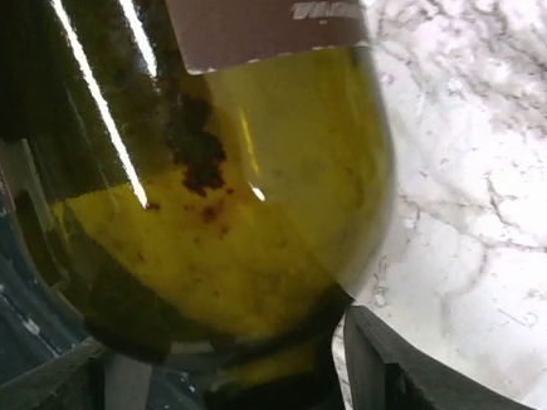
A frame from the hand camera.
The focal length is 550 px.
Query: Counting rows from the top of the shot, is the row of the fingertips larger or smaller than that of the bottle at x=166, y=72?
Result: larger
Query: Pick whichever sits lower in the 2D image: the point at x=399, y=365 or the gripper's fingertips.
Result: the point at x=399, y=365
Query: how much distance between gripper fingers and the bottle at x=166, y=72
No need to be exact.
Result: roughly 8 cm
